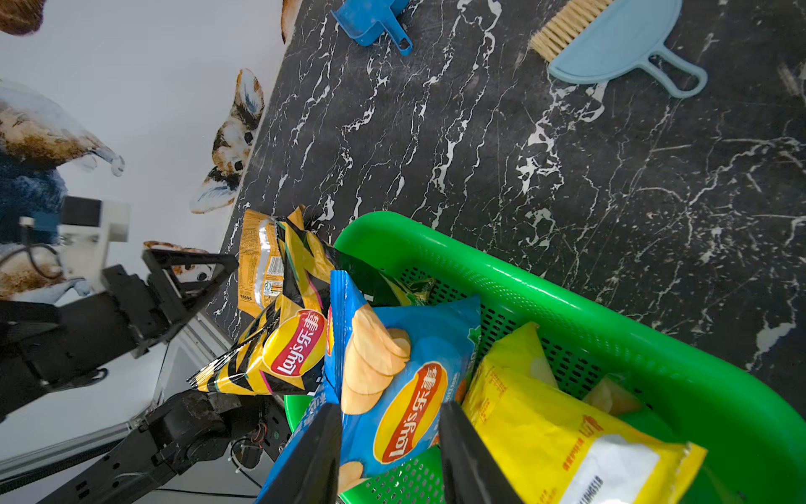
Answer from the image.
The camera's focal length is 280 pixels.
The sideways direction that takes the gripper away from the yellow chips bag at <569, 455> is left.
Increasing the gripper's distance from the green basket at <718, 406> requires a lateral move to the left.
